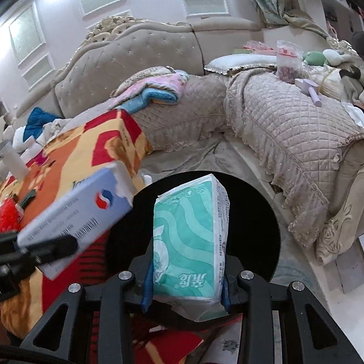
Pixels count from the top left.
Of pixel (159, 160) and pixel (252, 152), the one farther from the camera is pixel (159, 160).
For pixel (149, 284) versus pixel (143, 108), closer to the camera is pixel (149, 284).
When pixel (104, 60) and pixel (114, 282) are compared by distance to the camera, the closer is pixel (114, 282).
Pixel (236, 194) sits 22.5 cm from the camera.
